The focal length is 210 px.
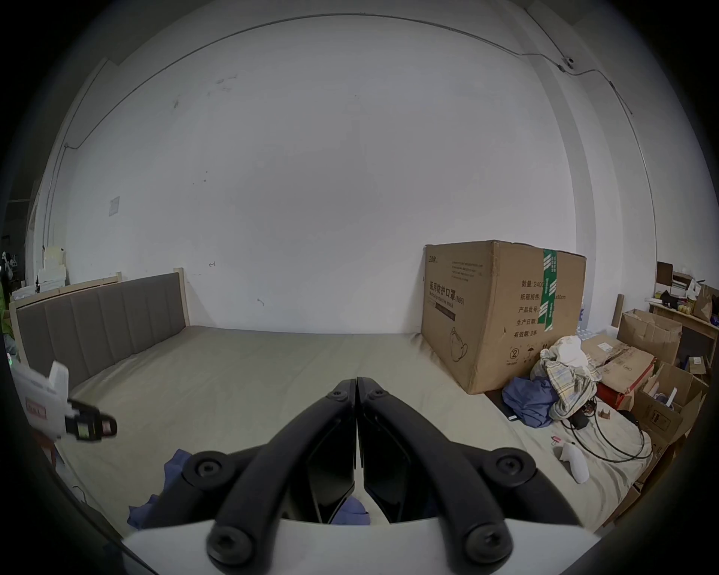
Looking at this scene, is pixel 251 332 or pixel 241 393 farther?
pixel 251 332

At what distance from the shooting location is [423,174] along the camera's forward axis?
105.2cm

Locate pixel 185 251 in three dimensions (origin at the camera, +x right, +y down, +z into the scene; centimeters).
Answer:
(-113.5, -24.2, 107.2)

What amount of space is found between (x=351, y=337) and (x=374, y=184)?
825 mm

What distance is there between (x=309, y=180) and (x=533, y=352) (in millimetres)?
1292

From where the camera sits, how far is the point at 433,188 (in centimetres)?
106.6

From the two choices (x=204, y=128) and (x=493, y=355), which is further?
(x=204, y=128)

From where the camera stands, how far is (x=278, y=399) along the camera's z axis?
1.856 ft

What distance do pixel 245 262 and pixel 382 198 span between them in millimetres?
845

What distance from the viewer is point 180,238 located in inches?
41.57

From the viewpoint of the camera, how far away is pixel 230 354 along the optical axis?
2.669 ft

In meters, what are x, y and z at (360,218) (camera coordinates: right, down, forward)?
(0.005, -0.365, 1.086)

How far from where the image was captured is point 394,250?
3.671 ft

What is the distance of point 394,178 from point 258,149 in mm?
819

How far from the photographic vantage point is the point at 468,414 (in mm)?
494

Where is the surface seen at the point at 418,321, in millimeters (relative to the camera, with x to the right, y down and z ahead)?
(336, 190, 1189)

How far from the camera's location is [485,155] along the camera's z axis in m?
1.029

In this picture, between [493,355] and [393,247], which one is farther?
[393,247]

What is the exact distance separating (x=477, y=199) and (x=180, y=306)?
77.38 inches

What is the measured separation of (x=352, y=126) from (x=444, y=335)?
1204 mm

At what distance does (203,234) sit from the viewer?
106.3 cm
